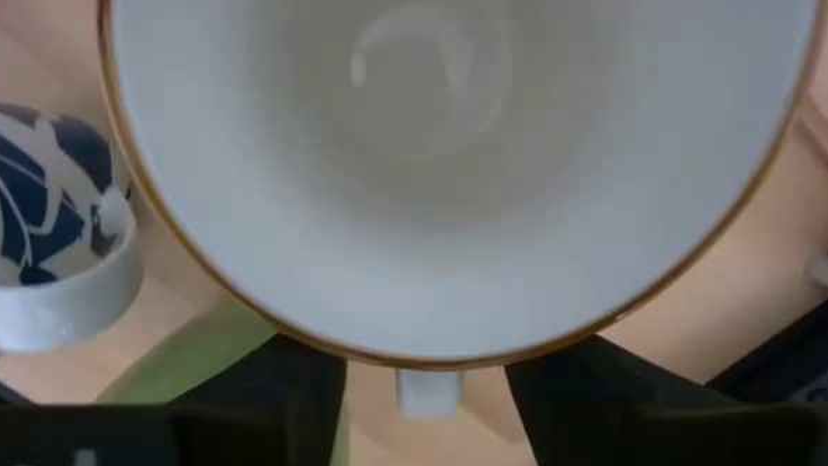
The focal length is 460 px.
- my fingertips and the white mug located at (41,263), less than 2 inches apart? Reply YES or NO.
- NO
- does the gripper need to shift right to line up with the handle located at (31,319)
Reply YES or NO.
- NO
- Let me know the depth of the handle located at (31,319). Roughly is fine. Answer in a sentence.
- Along the camera's viewing axis, the handle located at (31,319) is 4 inches out.
